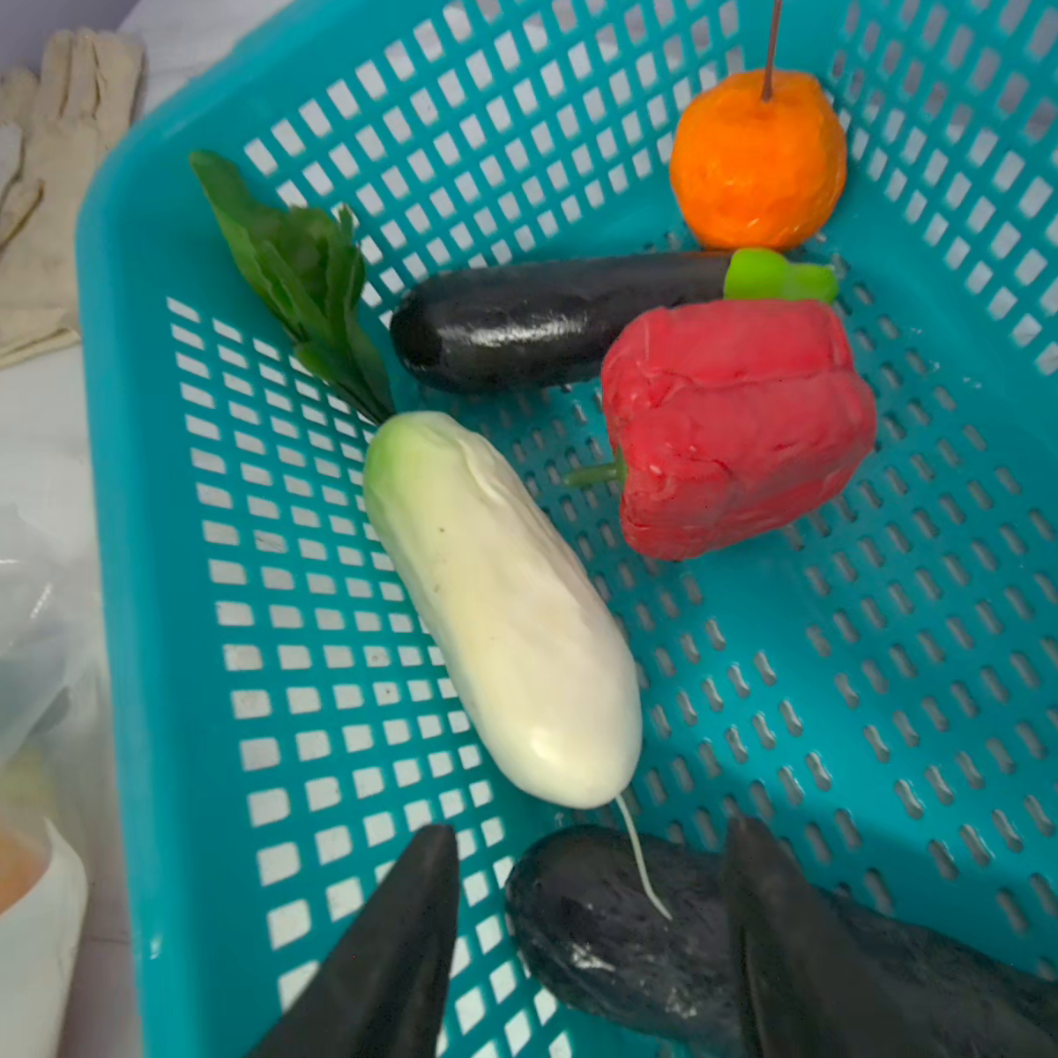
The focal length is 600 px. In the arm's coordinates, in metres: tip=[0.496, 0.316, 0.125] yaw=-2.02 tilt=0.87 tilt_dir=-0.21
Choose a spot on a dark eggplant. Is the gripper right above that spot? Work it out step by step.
Dark eggplant: at (630, 967)
Where the gripper would land: (662, 806)
Offset right in the image ≈ -0.004 m
Offset up in the image ≈ -0.030 m
Image right, in the arm's axes = (cos(yaw), sin(yaw)) = (cos(-2.02), sin(-2.02)) = (-0.434, -0.901)
Image up, in the arm's axes = (-sin(yaw), cos(yaw)) = (0.901, -0.434)
Move = offset right × image right + offset up × image up = -0.004 × (-0.434, -0.901) + (-0.030) × (0.901, -0.434) = (-0.025, 0.017) m
Target = tip + move = (0.496, 0.316) + (-0.025, 0.017) = (0.471, 0.333) m
Length of the move = √((-0.025)² + 0.017²) = 0.030 m
Lined up (within 0.02 m)? 0.030 ≥ 0.02, so no
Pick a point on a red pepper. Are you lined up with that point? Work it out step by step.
Red pepper: at (736, 394)
Where the gripper would land: (662, 806)
Offset right in the image ≈ 0.033 m
Offset up in the image ≈ 0.095 m
Image right, in the arm's axes = (cos(yaw), sin(yaw)) = (cos(-2.02), sin(-2.02)) = (-0.434, -0.901)
Image up, in the arm's axes = (-sin(yaw), cos(yaw)) = (0.901, -0.434)
Move = offset right × image right + offset up × image up = 0.033 × (-0.434, -0.901) + 0.095 × (0.901, -0.434) = (0.071, -0.071) m
Target = tip + move = (0.496, 0.316) + (0.071, -0.071) = (0.567, 0.245) m
Length of the move = √(0.071² + (-0.071)²) = 0.100 m
Lined up (within 0.02 m)? 0.100 ≥ 0.02, so no
